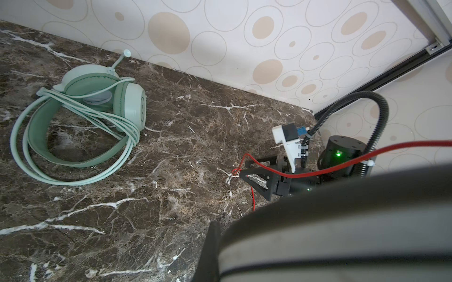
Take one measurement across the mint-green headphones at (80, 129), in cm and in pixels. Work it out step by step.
Actual span ≈ 18.3 cm
Edge pixels: (62, 79), (99, 179)
Span in pixels = √((99 - 62)² + (179 - 79)²) = 107 px
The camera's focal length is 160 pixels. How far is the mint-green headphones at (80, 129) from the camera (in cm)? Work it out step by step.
Distance from the camera = focal length × actual span / span in pixels = 160 × 18.3 / 107 = 27.4 cm
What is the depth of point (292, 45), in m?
0.478
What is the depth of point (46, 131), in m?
0.297
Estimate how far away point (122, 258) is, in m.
0.291
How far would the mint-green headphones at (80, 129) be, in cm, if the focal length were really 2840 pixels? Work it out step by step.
Distance from the camera = focal length × actual span / span in pixels = 2840 × 18.3 / 107 = 485.7 cm
